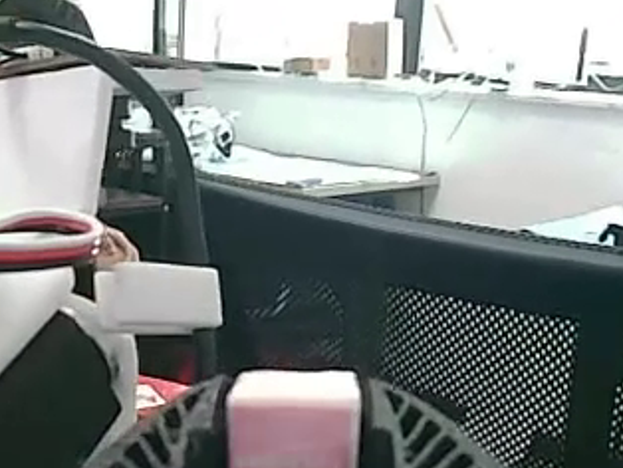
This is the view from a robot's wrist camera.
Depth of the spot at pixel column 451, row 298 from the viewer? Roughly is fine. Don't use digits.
Forty-eight centimetres.

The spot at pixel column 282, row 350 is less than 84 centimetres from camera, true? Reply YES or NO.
YES.

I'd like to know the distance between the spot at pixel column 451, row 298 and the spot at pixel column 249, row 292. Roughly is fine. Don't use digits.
Fourteen centimetres.

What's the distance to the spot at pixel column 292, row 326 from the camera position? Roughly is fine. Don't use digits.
Fifty-five centimetres.

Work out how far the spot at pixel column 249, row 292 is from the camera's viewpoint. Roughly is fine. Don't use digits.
Fifty-seven centimetres.

